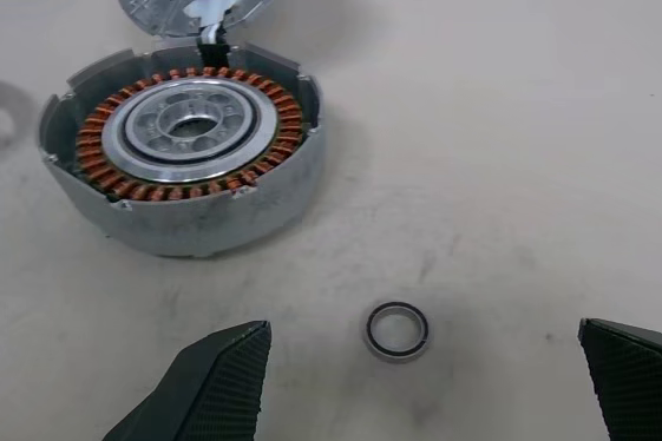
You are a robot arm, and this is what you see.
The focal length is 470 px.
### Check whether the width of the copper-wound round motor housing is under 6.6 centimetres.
no

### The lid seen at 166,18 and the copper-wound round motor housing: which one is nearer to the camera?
the copper-wound round motor housing

